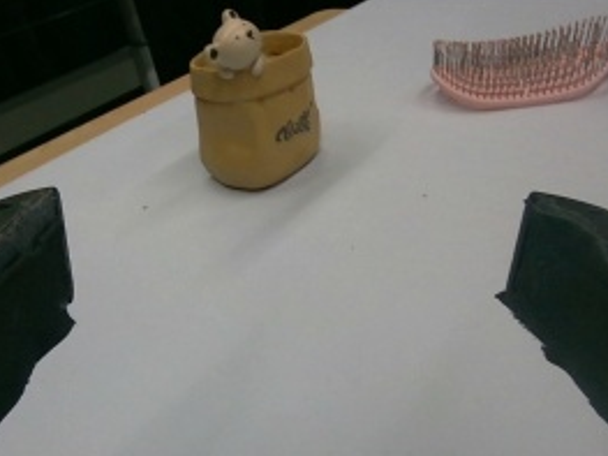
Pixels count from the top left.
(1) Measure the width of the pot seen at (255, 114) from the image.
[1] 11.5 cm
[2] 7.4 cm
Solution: [2]
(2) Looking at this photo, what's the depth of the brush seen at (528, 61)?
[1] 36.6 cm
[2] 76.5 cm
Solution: [1]
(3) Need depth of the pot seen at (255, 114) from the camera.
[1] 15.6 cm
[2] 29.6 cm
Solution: [2]
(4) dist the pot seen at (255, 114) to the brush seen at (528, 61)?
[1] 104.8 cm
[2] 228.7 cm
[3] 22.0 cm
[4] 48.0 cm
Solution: [3]
